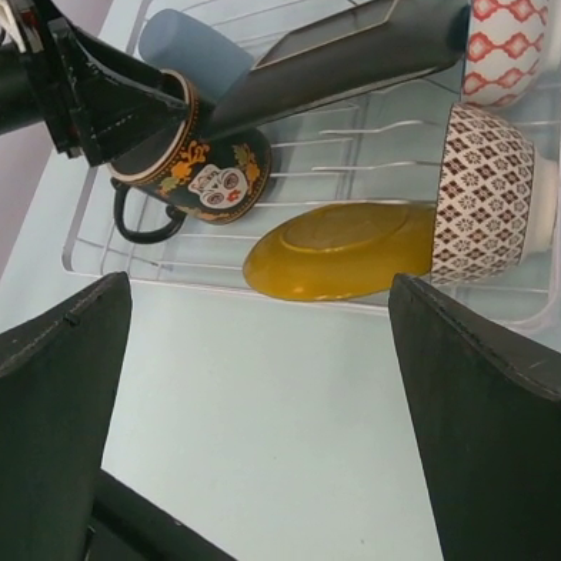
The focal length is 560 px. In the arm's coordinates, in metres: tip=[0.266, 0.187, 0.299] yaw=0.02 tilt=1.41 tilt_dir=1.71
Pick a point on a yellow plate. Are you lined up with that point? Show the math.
Yellow plate: at (337, 250)
Going straight down, the gripper lands at: (516, 414)
Error right in the picture ≈ -0.060 m
Error up in the picture ≈ 0.087 m
Picture right, in the arm's axes = (cos(yaw), sin(yaw)) = (cos(0.02), sin(0.02)) = (1.000, 0.020)
Picture up, in the arm's axes = (-sin(yaw), cos(yaw)) = (-0.020, 1.000)
Move = error right × picture right + error up × picture up = -0.060 × (1.000, 0.020) + 0.087 × (-0.020, 1.000) = (-0.062, 0.086) m
Target = tip + move = (0.266, 0.187) + (-0.062, 0.086) = (0.204, 0.273) m
Distance to move = √((-0.062)² + 0.086²) = 0.106 m
Lined up (within 0.02 m)? 0.106 ≥ 0.02, so no
